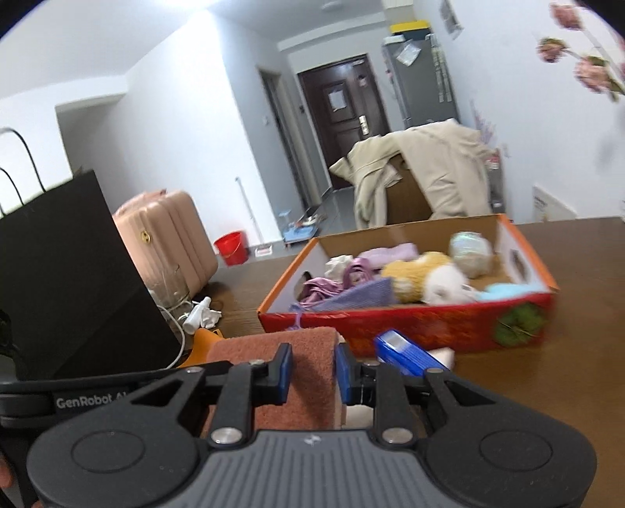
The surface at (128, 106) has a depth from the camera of 240.5 cm.
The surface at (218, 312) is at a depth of 49.0 cm.
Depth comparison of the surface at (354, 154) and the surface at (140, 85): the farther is the surface at (140, 85).
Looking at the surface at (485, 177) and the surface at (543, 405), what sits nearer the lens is the surface at (543, 405).
